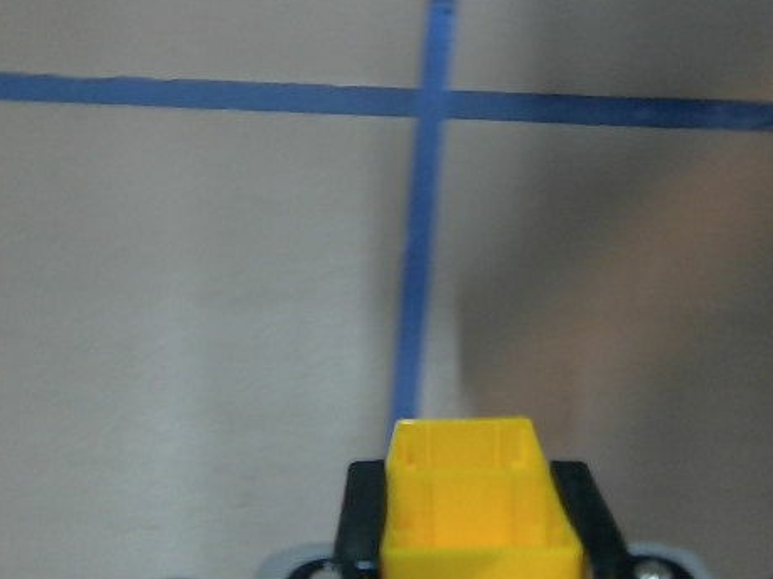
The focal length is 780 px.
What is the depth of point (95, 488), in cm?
27.4
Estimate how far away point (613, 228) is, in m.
0.269
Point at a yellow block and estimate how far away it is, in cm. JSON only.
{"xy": [457, 524], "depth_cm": 13.3}
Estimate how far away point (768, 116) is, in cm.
26.7
